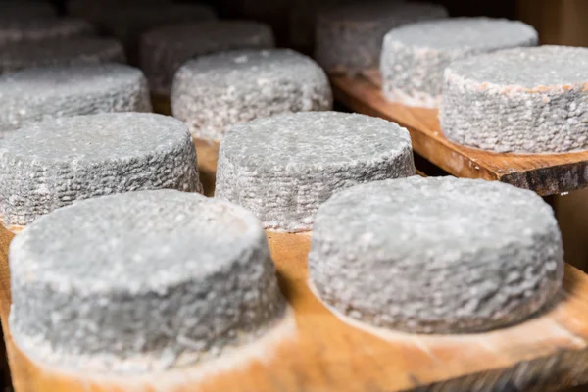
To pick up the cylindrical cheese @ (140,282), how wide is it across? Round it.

~10 centimeters

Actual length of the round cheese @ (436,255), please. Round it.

~10 centimeters

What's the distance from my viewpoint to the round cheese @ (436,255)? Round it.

~49 centimeters

